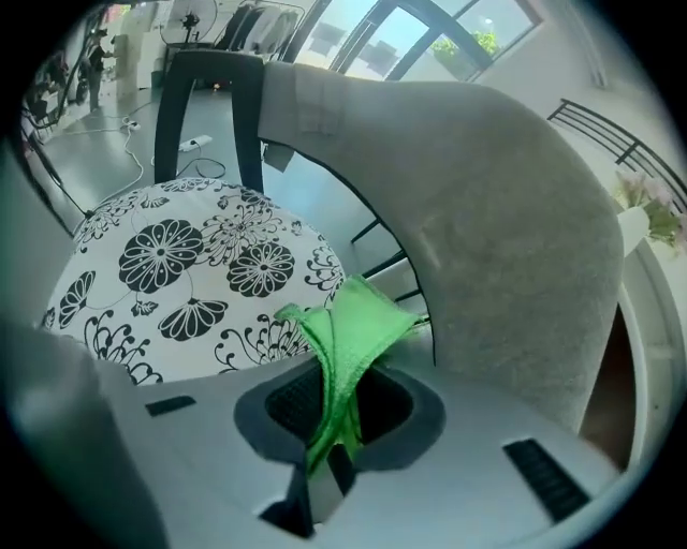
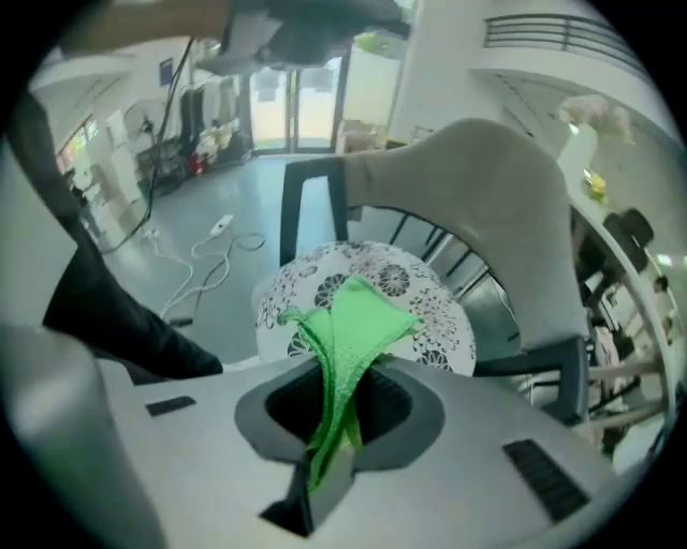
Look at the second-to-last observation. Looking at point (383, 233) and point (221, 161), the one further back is point (383, 233).
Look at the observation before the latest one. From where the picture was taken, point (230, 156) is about 768 mm away.
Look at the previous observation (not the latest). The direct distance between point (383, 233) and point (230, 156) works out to 1190 mm.
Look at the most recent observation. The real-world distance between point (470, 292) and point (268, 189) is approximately 1934 mm.
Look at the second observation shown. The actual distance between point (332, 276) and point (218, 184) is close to 2151 mm.
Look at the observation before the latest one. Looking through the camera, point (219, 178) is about 671 mm away.
